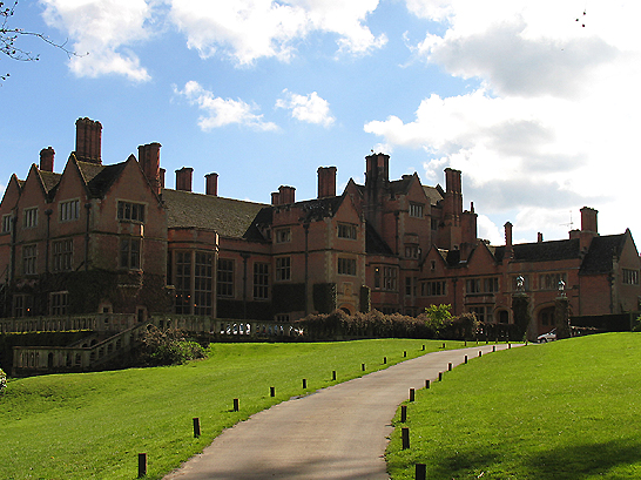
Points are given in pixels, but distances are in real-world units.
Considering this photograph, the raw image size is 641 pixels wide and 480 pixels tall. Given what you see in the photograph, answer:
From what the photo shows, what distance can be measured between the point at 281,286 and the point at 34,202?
1754 centimetres

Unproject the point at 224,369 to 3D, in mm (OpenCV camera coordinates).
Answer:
(-3864, 5215, 30787)

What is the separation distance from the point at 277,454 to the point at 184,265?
3451 cm

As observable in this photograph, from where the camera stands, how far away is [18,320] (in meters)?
38.4

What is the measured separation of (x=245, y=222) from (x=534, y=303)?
24429 millimetres

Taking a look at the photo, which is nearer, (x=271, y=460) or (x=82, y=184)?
(x=271, y=460)

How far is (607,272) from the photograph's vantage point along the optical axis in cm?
5894

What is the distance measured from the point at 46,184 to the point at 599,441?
1649 inches

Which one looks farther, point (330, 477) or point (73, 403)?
point (73, 403)

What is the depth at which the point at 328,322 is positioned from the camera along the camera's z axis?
152ft

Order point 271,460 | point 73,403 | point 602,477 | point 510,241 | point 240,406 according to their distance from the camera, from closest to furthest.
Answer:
point 602,477
point 271,460
point 240,406
point 73,403
point 510,241

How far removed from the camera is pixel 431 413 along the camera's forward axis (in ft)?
54.0

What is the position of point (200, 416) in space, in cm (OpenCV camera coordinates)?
(-278, 406, 1758)

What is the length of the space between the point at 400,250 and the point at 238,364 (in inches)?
1388

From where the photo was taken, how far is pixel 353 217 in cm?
5526

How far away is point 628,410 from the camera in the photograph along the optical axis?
1442 centimetres

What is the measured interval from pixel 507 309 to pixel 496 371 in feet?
133

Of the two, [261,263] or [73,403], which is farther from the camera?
[261,263]

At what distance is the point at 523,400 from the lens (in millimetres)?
16988

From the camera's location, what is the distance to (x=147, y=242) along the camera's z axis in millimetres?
44667

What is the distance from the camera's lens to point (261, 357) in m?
35.6

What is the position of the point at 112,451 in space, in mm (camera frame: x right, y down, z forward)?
(-3970, 4027, 14474)

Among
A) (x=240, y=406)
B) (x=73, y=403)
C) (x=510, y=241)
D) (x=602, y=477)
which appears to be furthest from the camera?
(x=510, y=241)
